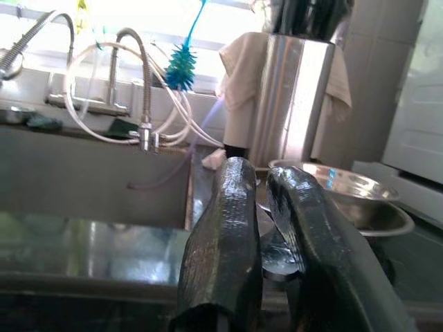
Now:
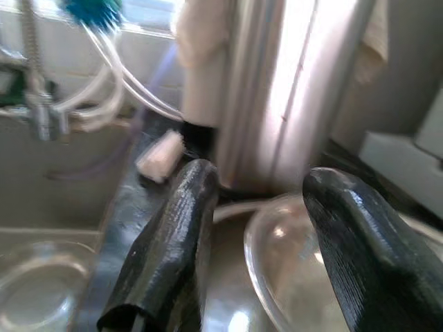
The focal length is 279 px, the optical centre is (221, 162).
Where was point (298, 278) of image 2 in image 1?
hidden
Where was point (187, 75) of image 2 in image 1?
[229, 115]
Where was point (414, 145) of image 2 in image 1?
[382, 163]
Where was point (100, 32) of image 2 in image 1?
[182, 90]
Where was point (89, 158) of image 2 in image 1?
[157, 173]
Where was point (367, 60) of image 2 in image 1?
[341, 107]
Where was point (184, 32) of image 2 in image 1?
[229, 90]
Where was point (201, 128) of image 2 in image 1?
[236, 150]
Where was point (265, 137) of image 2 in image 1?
[277, 141]
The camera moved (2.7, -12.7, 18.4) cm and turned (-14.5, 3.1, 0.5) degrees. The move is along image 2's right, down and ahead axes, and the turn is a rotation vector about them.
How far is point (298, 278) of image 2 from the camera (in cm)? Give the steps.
Match in image 1: hidden, so can't triangulate
Depth by eye ≈ 18.2 cm
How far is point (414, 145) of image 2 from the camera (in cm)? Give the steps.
Match in image 1: (382, 163)
Lens distortion: small
Without the rotation = (382, 163) rotated by (14.5, -3.1, -0.5) degrees = (367, 91)
Shift in y = 91 − 145 = -54 px
Pixels from centre = 91 − 162 = -71 px
Depth = (focal length × move down − pixels from centre × move ahead) ÷ shift = (279 × (-12.7) − (-71) × 18.4) ÷ (-54) = (-3543.3 − (-1306.4)) ÷ (-54) = -2236.9 ÷ (-54) = 41.4 cm
